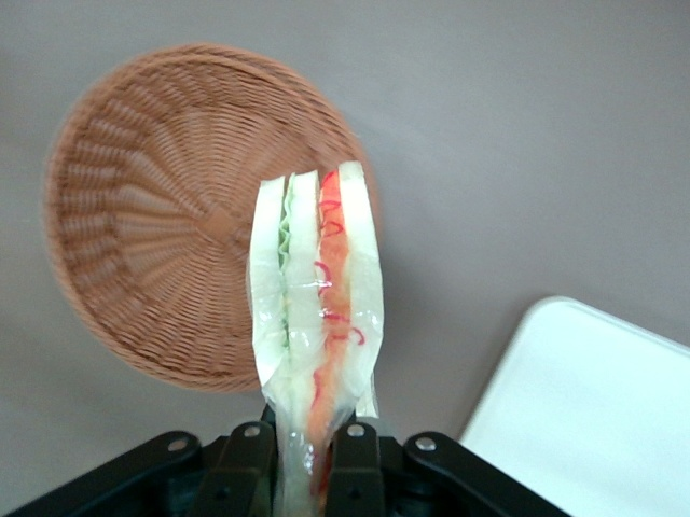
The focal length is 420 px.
Prompt: camera to the spot at pixel [315, 223] distance pls
A) 30.6 cm
B) 9.5 cm
C) 17.0 cm
Response: C)

Prompt: Along the viewing direction, how far away is the spot at pixel [583, 406]?
A) 40.7 cm
B) 20.0 cm
Response: A)

Prompt: Tell me the distance from the camera to the spot at pixel [616, 226].
A) 109.3 cm
B) 37.9 cm
C) 64.4 cm
Response: B)

Prompt: Along the viewing direction, how far away is the spot at pixel [530, 136]?
A) 110.8 cm
B) 64.2 cm
C) 37.2 cm
Response: C)

